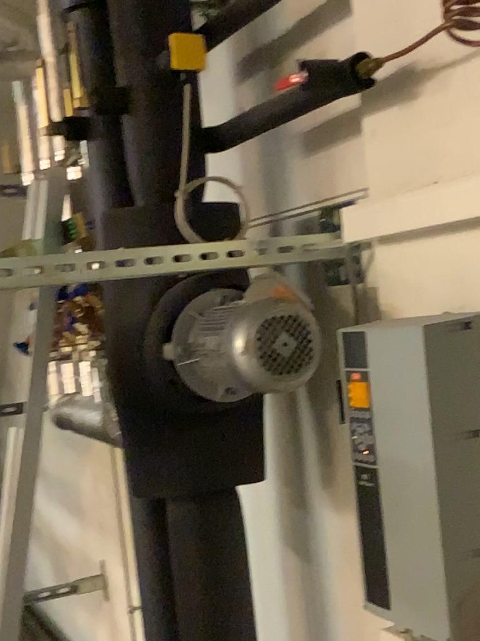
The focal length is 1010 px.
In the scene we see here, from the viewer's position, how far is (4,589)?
3.42 meters

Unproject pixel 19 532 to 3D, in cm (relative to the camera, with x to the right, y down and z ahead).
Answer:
(-75, 72, 344)

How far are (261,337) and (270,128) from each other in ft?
1.55

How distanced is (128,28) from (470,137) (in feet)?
2.68

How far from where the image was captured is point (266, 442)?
2.30 metres

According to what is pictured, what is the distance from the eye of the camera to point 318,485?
215cm

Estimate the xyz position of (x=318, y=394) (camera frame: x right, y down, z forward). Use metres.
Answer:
(0.16, 0.15, 2.05)

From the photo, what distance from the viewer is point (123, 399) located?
1.87 meters

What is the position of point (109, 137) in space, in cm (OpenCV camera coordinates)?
(-27, -38, 216)

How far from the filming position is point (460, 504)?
1253mm

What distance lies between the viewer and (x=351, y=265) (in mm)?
1899

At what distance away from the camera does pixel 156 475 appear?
1.90 metres

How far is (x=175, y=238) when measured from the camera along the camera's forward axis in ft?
6.13

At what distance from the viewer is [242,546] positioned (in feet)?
7.27
